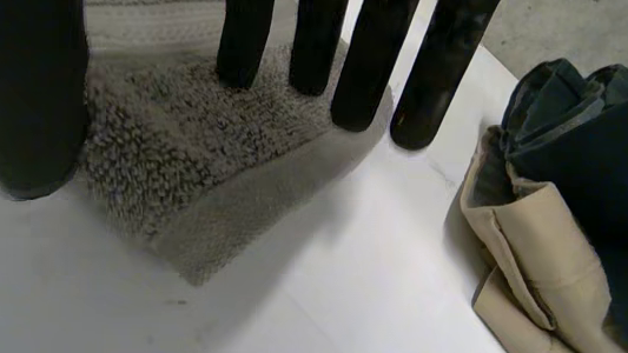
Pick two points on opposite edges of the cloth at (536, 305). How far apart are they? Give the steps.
Actual span ≈ 5.0 cm
Endpoints: (493, 331), (602, 267)
Span in the image = √((602 - 493)² + (331 - 267)²) = 126 px
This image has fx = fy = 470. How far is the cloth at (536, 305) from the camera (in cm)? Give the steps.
Depth = focal length · actual span / span in the image = 470 · 5.0 / 126 = 18.7 cm
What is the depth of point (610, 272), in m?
0.186
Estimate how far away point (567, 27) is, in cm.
52.7
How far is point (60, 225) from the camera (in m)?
0.122
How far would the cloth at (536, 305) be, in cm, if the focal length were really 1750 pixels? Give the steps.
Depth = focal length · actual span / span in the image = 1750 · 5.0 / 126 = 69.4 cm
